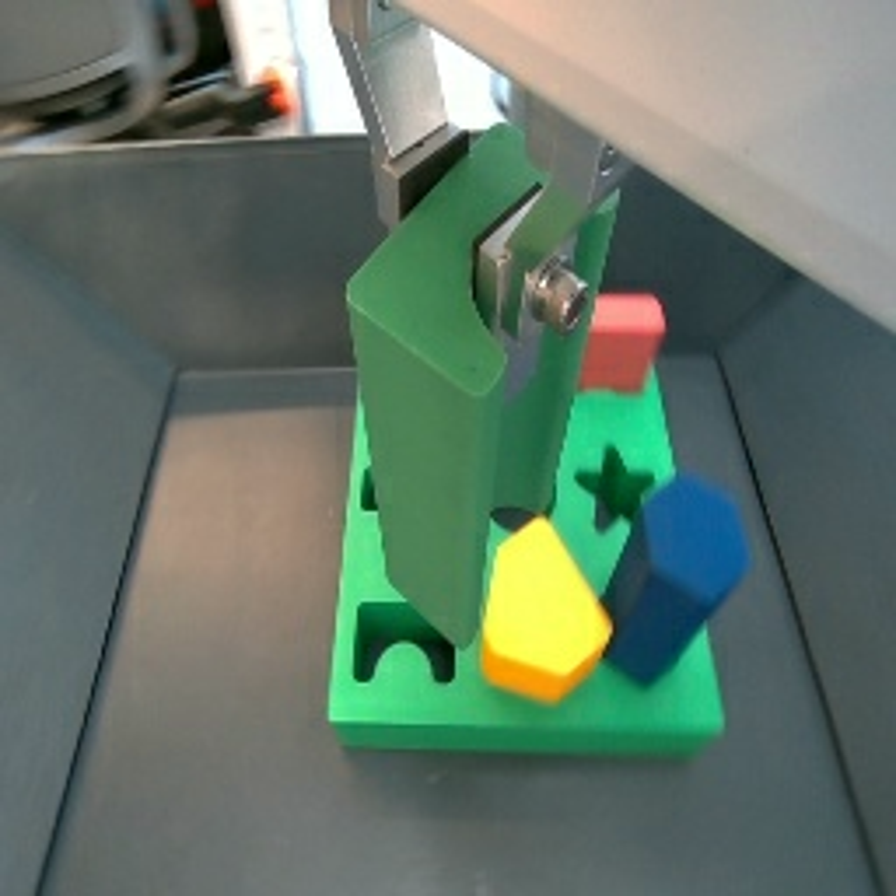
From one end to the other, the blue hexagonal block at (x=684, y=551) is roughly 9.3 cm.
